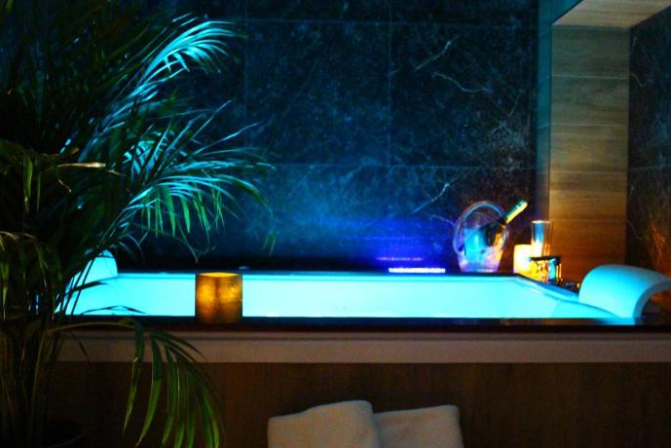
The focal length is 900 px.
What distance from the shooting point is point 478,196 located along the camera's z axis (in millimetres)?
4085

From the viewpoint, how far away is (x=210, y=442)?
186 cm

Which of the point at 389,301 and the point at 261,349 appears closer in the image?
the point at 261,349

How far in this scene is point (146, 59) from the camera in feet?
7.12

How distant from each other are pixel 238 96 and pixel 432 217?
1017mm

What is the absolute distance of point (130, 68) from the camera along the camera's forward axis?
6.63ft

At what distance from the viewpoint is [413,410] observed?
2.24 metres

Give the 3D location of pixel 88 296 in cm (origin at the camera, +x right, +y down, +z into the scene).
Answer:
(-90, 26, 326)

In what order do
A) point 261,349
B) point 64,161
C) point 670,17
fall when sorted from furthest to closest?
point 670,17 > point 261,349 > point 64,161

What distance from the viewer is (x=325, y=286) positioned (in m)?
3.63

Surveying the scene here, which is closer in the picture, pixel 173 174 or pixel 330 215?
pixel 173 174

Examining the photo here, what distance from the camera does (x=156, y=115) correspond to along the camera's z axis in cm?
207

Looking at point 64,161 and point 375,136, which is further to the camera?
point 375,136

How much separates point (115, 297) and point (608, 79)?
228 centimetres

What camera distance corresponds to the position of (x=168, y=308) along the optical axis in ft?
11.6

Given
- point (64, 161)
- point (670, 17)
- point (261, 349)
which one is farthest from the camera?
point (670, 17)

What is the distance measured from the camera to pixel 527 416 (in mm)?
2325

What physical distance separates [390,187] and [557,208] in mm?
743

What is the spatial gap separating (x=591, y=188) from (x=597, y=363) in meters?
1.76

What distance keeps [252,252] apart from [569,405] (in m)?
1.99

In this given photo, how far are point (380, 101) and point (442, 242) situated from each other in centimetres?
69

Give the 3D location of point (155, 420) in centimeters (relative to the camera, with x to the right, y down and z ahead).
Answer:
(-46, 51, 231)

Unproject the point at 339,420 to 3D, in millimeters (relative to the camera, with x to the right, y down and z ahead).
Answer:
(9, 473, 2149)
